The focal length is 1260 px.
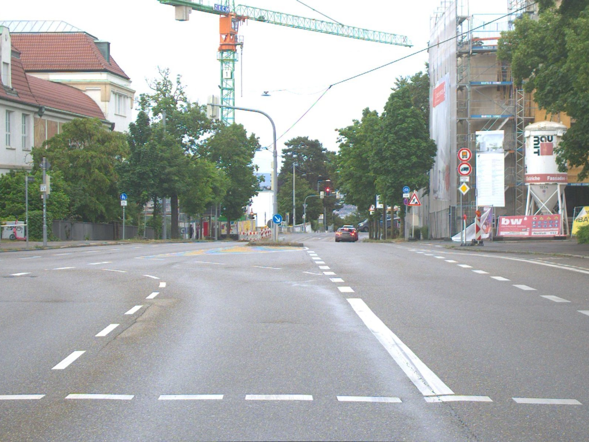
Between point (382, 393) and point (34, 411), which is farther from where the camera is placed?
point (382, 393)

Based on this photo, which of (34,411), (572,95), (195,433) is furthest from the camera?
(572,95)

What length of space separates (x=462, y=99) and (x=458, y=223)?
786cm

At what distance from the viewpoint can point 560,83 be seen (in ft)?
153

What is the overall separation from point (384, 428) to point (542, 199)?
65.2 meters

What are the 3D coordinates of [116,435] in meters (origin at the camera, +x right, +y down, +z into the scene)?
(-1.16, 1.39, 8.23)

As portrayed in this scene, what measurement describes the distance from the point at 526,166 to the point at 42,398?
66668 millimetres

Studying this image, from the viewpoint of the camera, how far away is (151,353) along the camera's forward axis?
12.8m

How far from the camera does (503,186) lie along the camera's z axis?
72.1 m

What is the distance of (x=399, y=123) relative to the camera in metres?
76.5

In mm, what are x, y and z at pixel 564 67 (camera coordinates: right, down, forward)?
(9994, -5636, 46601)

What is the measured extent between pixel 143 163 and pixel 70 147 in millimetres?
5032

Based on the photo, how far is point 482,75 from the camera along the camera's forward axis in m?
78.0

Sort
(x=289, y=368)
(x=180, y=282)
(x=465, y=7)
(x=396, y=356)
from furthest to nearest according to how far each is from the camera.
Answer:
(x=465, y=7) → (x=180, y=282) → (x=396, y=356) → (x=289, y=368)

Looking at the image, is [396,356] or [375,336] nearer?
[396,356]

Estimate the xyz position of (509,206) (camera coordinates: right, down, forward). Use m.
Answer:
(13.06, -0.86, 76.67)

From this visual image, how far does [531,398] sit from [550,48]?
44.1 metres

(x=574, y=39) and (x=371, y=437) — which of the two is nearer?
(x=371, y=437)

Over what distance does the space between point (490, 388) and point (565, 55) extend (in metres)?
39.4

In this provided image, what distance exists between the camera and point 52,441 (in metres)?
8.00

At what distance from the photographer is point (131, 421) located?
8.80m

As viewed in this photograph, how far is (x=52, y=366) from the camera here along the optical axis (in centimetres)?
1194

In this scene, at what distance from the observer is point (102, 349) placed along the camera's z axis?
1326cm
